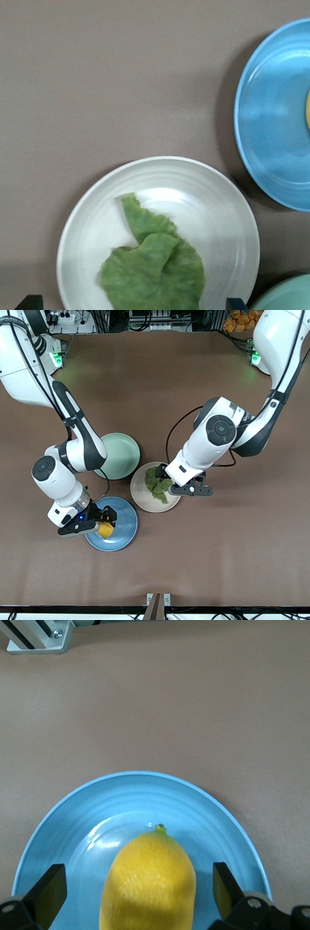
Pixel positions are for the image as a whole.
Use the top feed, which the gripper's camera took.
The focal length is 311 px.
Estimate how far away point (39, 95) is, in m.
0.27
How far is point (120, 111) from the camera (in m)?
0.29
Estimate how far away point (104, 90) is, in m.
0.29
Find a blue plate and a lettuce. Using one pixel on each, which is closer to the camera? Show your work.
Blue plate: at (280, 120), depth ≈ 33.1 cm
Lettuce: at (152, 280), depth ≈ 29.7 cm
Comparison: 29.7 < 33.1
Closer: lettuce
